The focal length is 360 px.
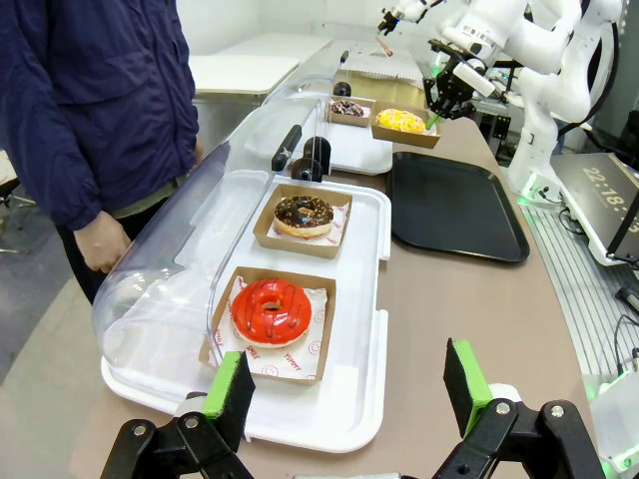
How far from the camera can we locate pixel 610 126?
183.4 cm

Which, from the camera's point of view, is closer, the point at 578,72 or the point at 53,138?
the point at 53,138

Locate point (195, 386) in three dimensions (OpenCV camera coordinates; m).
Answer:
(-0.132, 0.150, 0.349)

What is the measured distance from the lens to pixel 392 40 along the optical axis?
235.7cm

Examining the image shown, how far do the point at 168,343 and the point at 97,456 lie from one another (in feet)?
0.54

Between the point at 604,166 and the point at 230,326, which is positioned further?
the point at 604,166

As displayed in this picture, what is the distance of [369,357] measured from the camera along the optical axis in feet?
1.26

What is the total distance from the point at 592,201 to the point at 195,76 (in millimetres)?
1506

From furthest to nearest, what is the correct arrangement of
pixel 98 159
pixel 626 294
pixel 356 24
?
pixel 356 24, pixel 626 294, pixel 98 159

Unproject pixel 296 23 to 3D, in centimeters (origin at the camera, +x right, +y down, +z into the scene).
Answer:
(-18.4, -175.5, 249.7)

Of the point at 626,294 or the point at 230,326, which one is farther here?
the point at 626,294

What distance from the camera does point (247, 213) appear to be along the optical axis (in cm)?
29.6

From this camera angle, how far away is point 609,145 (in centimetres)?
160.3

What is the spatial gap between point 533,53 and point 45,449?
1.87m

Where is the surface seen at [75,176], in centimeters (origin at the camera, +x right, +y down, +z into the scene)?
(-36.9, -10.4, 45.5)

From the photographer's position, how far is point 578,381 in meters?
0.37

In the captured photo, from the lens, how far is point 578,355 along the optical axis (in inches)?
22.35

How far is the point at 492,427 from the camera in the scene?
8.1 centimetres

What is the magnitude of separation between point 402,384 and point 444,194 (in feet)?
1.43

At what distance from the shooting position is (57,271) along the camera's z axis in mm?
1556

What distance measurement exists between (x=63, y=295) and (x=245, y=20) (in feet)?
7.17

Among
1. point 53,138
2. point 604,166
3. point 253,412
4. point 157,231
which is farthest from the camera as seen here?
point 604,166

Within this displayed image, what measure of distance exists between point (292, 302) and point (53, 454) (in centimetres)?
127.0
